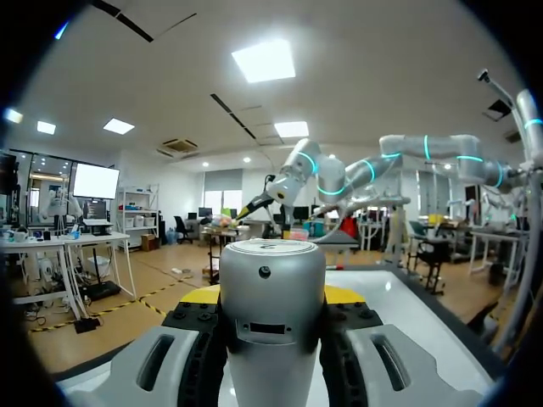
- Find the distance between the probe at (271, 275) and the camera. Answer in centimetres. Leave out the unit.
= 6.8
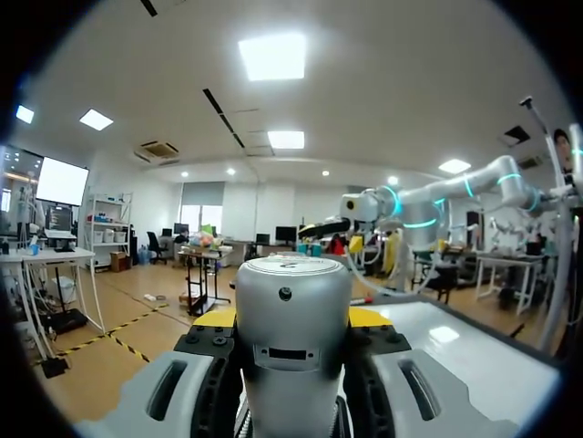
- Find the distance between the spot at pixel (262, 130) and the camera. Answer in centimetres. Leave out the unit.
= 280.9
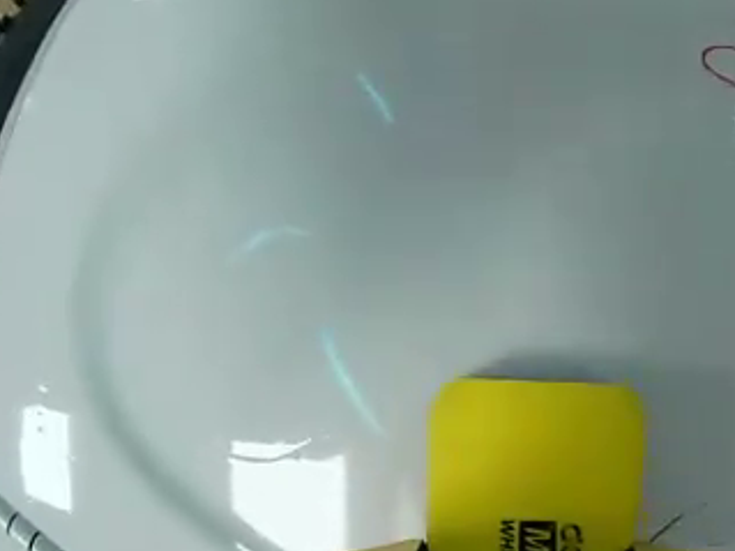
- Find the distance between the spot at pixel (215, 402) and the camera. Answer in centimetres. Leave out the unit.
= 14.6
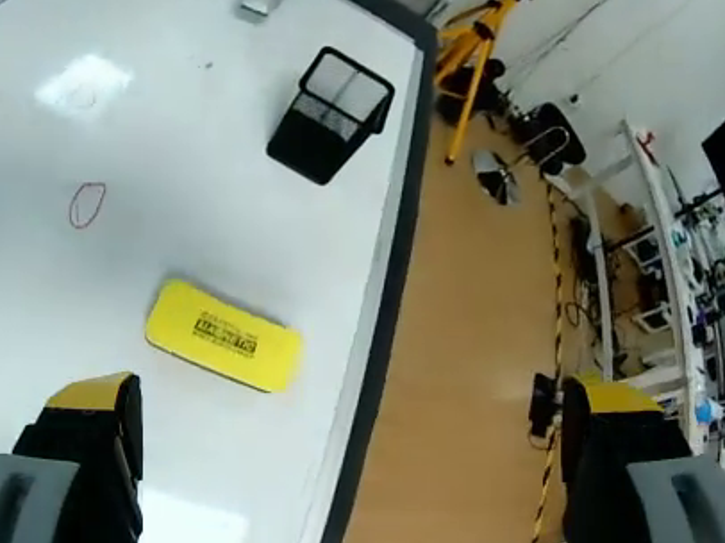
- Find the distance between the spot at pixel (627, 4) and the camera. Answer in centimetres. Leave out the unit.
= 152.2
